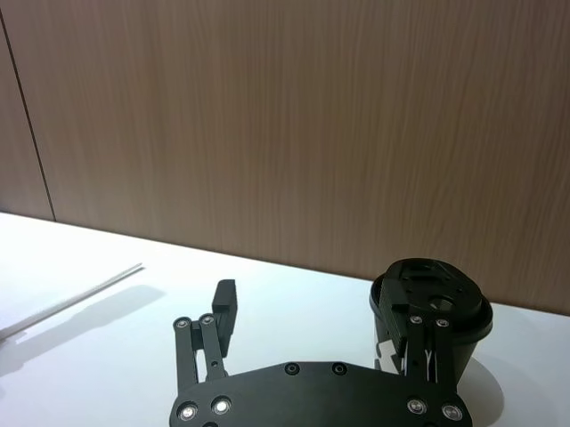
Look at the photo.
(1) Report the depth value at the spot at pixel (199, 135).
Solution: 0.474 m.
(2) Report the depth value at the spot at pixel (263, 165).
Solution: 0.460 m.
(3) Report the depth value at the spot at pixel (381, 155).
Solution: 0.406 m.
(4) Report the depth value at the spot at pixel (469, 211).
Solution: 0.398 m.
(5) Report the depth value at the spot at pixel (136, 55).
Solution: 0.459 m.
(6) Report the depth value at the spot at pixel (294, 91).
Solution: 0.411 m.
